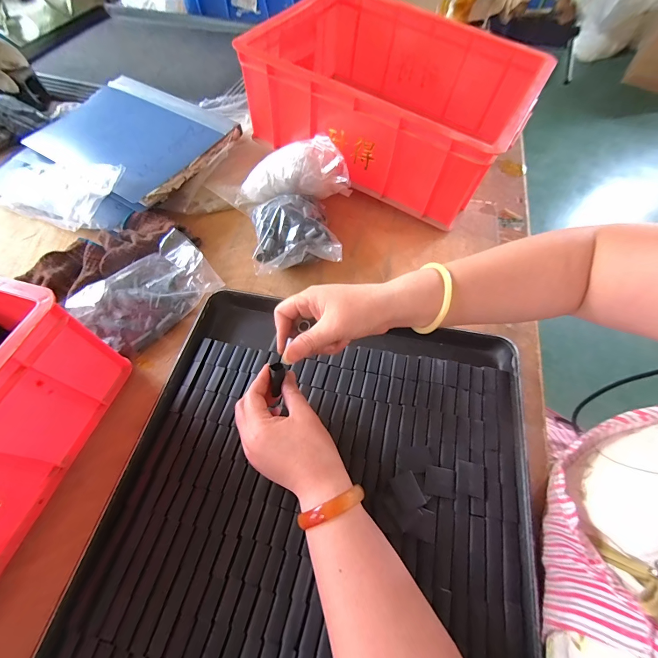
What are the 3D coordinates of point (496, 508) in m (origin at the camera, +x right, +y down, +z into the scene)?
(0.163, 0.174, 0.323)

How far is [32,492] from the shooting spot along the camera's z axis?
0.324 metres

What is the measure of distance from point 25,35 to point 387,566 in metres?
2.947

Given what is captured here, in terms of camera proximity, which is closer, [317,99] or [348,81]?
[317,99]

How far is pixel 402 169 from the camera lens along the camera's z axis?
0.483 metres

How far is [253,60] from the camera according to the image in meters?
0.463

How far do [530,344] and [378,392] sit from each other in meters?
0.227

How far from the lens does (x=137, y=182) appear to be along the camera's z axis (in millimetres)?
504

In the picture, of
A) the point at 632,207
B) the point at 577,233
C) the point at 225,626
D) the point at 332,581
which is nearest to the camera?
the point at 332,581

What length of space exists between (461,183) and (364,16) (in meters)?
0.400

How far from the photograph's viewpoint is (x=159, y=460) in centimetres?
34.8

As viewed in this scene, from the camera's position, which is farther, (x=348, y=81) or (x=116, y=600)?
(x=348, y=81)

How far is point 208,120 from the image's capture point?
575 mm

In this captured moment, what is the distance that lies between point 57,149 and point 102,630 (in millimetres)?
689

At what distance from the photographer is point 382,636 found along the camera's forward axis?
0.227m

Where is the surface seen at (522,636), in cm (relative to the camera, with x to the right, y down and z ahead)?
(15.9, 25.3, 27.4)

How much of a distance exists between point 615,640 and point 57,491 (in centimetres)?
47.7

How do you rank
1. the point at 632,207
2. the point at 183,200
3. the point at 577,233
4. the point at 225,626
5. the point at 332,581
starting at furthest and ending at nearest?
the point at 632,207 → the point at 183,200 → the point at 577,233 → the point at 225,626 → the point at 332,581

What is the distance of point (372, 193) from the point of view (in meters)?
0.543

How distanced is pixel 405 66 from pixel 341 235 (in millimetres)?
377

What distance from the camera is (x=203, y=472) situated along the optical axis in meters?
0.342

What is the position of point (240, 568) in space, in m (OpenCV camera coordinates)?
(-0.080, 0.217, 0.302)

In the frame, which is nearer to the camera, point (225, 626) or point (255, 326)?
point (225, 626)
